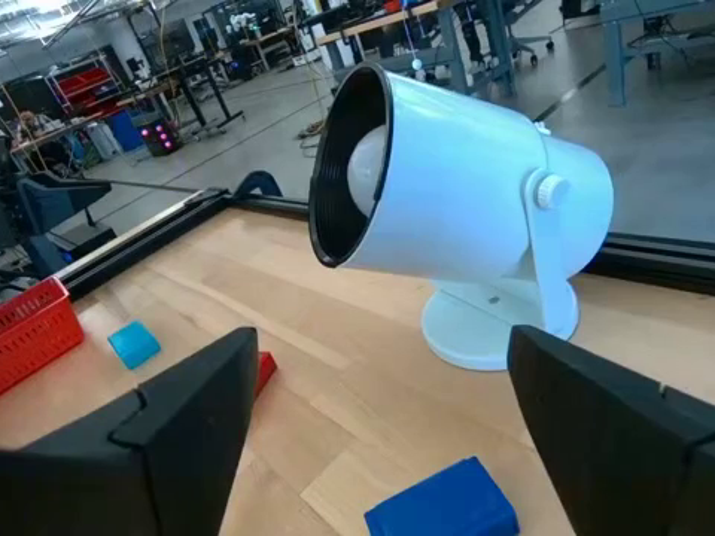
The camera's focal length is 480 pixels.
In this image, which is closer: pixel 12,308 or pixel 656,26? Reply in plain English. Of pixel 12,308 and pixel 656,26, the lower depth value goes to pixel 12,308.
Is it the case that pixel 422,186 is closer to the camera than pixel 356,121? yep
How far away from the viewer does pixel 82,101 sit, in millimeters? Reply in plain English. The picture puts pixel 82,101 at a depth of 4617 millimeters.
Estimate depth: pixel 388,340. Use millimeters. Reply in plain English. Seen from the camera, pixel 388,340 lies at a depth of 364 millimeters.
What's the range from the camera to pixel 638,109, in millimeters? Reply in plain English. From where the picture was taken, pixel 638,109 is about 2677 millimeters away.
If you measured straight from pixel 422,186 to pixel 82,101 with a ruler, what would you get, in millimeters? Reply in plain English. Taking depth into account, pixel 422,186 and pixel 82,101 are 5405 millimeters apart.
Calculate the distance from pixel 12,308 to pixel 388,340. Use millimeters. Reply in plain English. The distance from pixel 12,308 to pixel 388,340 is 486 millimeters.
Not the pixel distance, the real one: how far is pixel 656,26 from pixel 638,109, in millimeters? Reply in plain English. The actual distance between pixel 656,26 and pixel 638,109 is close to 610 millimeters.
